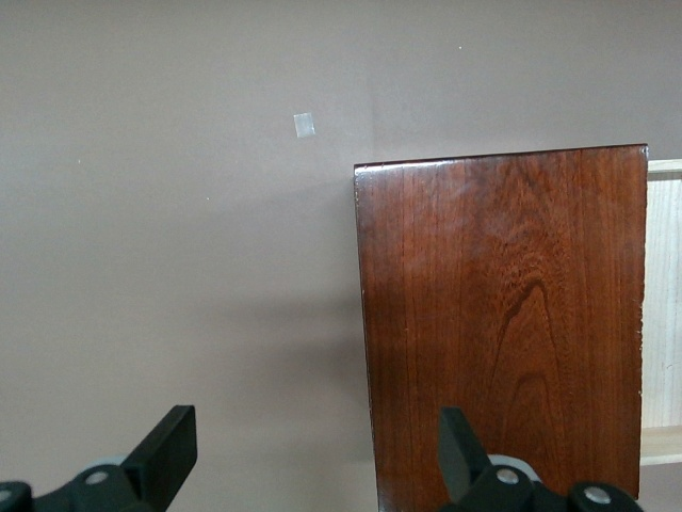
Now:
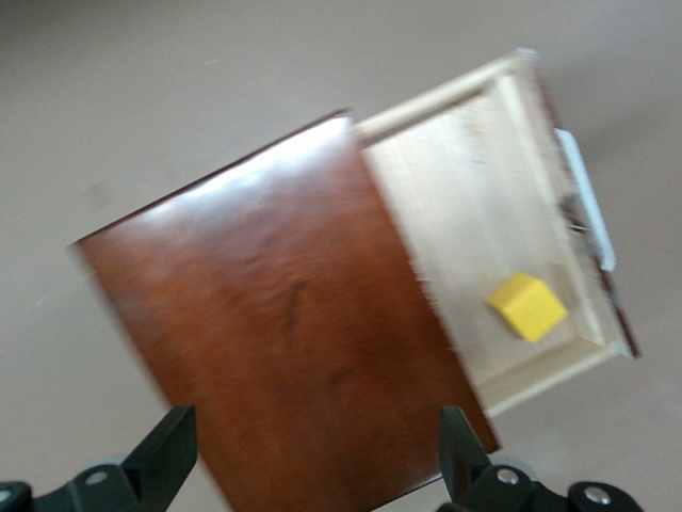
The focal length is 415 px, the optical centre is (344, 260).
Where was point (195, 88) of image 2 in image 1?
[433, 62]
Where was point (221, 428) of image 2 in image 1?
[404, 383]
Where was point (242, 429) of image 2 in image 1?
[422, 391]
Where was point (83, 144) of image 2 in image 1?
[310, 71]
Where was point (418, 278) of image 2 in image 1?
[641, 318]
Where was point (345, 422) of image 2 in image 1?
[515, 421]
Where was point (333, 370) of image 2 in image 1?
[527, 370]
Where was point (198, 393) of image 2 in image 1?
[400, 343]
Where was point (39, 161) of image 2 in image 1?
[263, 71]
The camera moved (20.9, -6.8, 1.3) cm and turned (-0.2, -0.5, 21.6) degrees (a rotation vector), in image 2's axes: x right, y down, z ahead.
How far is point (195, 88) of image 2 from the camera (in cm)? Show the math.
Same point in image 1: (433, 62)
Lens distortion: small
Corrected for the turn = (433, 62) rotated by (0.2, 0.5, -21.6) degrees = (357, 40)
Disparity in x = 357 - 195 = 162 px
Pixels from centre = 357 - 344 = 13 px
Depth = (focal length · move right - pixels from centre · move ahead) / disparity = (415 · 20.9 - 13 · 1.3) / 162 = (8673.5 - 16.9) / 162 = 8656.6 / 162 = 53.4 cm
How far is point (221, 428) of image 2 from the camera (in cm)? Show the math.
Same point in image 1: (404, 383)
Lens distortion: small
Corrected for the turn = (404, 383) rotated by (0.2, 0.5, -21.6) degrees = (448, 350)
Disparity in x = 448 - 221 = 227 px
Pixels from centre = 448 - 344 = 104 px
Depth = (focal length · move right - pixels from centre · move ahead) / disparity = (415 · 20.9 - 104 · 1.3) / 227 = (8673.5 - 135.2) / 227 = 8538.3 / 227 = 37.6 cm
